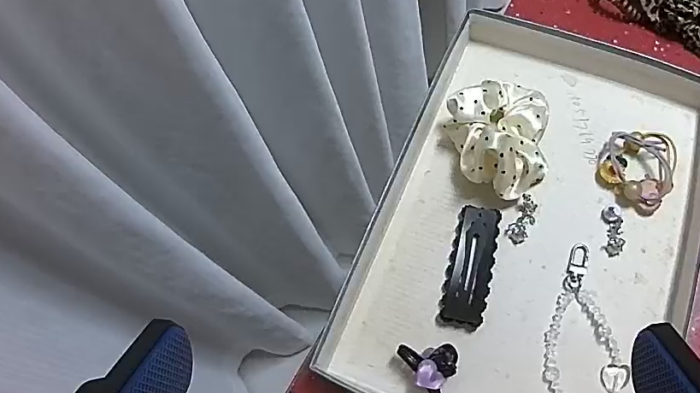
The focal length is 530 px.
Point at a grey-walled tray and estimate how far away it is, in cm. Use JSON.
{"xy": [395, 187], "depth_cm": 35.1}
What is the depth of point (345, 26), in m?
0.531
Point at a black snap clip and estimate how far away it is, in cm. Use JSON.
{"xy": [472, 264], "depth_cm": 34.0}
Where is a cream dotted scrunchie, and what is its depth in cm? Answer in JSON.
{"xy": [497, 136], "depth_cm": 32.2}
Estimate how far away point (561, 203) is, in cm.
35.7
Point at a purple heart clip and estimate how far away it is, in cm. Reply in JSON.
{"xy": [429, 366], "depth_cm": 29.6}
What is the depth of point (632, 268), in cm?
33.2
